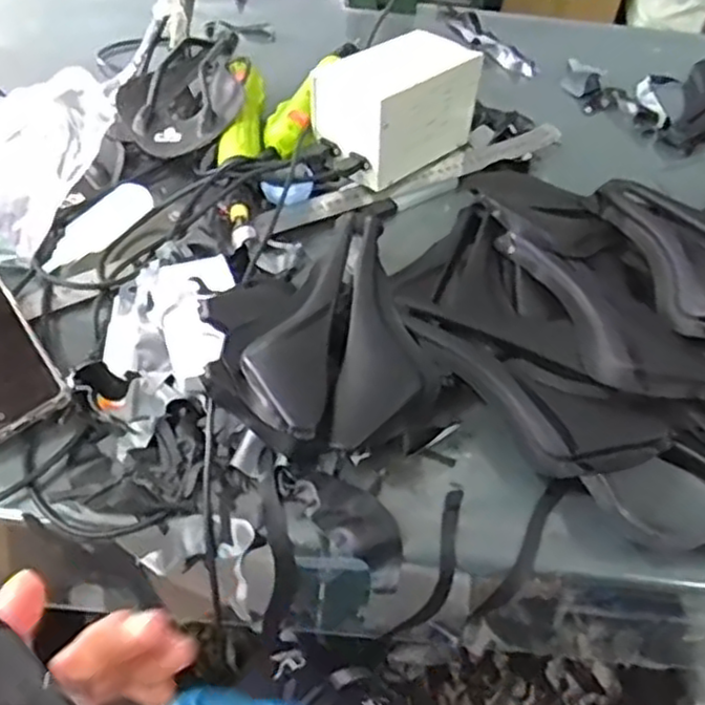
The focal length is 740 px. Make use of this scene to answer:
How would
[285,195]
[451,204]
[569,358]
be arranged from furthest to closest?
[451,204] > [285,195] > [569,358]

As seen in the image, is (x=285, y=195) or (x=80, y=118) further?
(x=285, y=195)

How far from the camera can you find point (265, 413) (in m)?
0.498

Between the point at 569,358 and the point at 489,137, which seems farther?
the point at 489,137

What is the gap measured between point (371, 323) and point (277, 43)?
1.720ft

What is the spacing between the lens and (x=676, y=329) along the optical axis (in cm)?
60.9

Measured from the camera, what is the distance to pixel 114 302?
23.43 inches

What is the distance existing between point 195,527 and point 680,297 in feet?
1.432

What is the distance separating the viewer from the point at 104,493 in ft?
1.644

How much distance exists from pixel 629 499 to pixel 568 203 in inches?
13.32

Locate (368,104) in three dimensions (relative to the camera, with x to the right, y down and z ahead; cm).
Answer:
(1.5, -22.1, 65.9)

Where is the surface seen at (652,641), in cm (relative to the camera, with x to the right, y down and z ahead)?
(45.6, 44.0, 112.4)

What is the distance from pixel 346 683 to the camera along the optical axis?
577mm

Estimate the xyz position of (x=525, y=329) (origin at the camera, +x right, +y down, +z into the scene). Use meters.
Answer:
(0.145, -0.019, 0.621)

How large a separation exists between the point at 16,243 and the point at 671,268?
22.16 inches

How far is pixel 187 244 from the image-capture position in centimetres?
63.4

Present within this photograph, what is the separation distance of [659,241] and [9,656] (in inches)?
24.30

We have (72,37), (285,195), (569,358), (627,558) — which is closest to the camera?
(627,558)

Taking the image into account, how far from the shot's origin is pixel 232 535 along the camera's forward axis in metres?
0.495

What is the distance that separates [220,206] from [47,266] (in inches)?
6.42

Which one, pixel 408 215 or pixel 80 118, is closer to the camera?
pixel 80 118

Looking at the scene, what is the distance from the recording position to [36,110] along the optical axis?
23.50 inches

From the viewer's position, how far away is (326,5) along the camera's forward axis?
3.231ft
